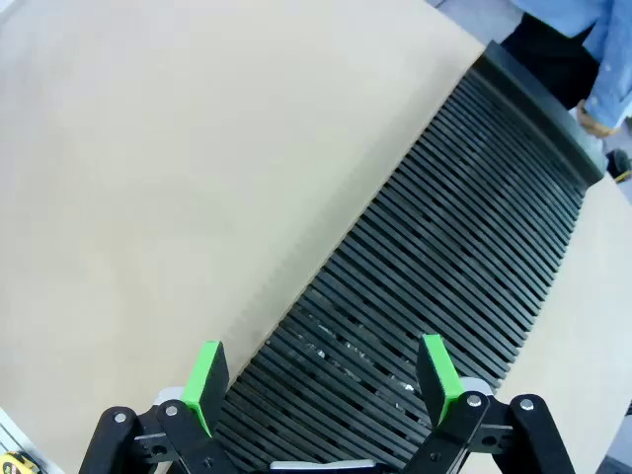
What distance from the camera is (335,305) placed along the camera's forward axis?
0.781ft

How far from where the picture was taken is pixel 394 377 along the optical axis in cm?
23.6

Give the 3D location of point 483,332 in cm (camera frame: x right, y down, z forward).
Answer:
(13.0, 6.7, 25.1)

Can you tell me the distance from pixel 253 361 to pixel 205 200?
0.400 feet

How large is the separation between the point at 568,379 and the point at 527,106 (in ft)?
0.89

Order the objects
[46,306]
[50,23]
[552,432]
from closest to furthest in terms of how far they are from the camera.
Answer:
[552,432], [46,306], [50,23]

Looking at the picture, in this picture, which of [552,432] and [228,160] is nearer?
[552,432]

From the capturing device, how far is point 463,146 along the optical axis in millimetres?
271

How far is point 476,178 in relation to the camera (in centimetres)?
26.9

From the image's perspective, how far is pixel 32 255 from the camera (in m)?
0.23

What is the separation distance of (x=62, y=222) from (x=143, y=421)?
8.91 inches

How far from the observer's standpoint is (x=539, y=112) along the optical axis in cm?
27.4

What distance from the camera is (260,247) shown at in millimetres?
257

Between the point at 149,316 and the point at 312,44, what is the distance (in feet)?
0.89

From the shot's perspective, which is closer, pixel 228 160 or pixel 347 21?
pixel 228 160

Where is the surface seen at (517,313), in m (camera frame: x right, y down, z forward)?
(0.166, 0.056, 0.258)

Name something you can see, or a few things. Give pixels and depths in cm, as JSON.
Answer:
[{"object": "rack", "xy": [444, 248], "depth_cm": 25.6}]

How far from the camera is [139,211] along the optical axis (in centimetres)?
24.8
